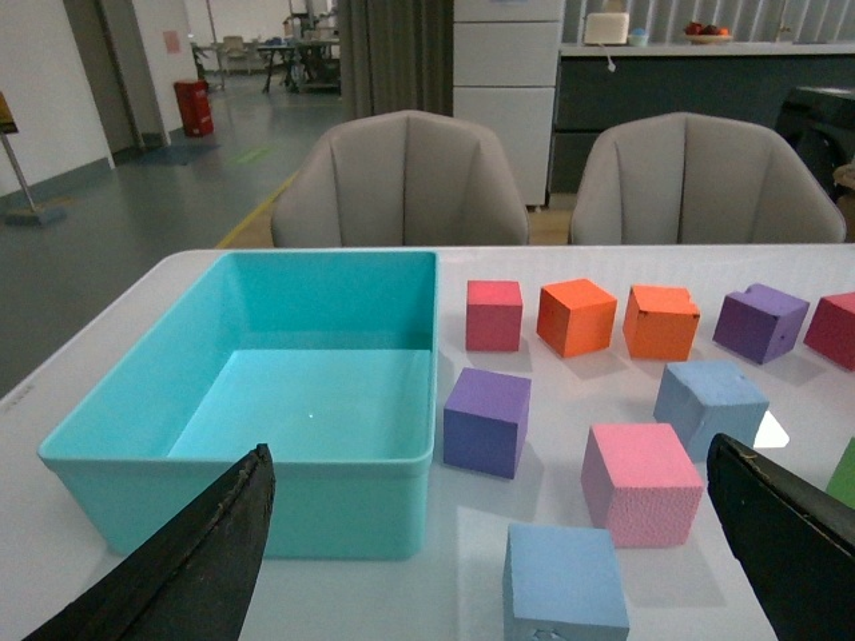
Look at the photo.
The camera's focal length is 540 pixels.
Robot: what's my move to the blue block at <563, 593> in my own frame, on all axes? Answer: Move the gripper 62 mm right, 189 mm down and 93 mm forward.
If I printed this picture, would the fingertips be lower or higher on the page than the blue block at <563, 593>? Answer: The fingertips are higher in the picture.
